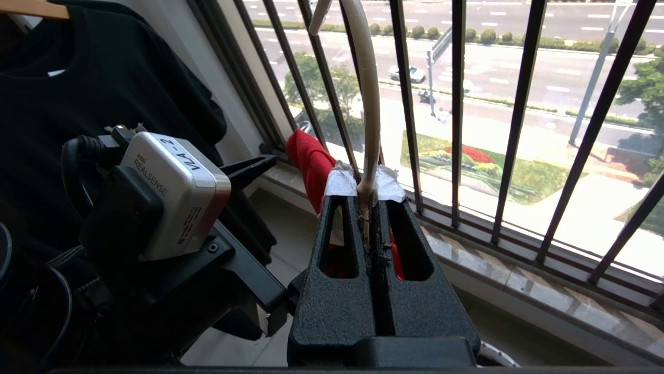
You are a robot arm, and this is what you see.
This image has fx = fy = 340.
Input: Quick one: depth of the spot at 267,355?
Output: 1.35m
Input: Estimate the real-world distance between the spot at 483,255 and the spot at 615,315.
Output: 0.34m
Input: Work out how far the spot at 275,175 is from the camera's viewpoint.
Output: 1.55m
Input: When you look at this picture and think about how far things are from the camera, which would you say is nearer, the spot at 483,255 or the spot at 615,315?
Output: The spot at 615,315
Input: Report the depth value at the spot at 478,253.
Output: 1.07m
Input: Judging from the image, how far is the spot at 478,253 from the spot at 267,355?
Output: 0.90m
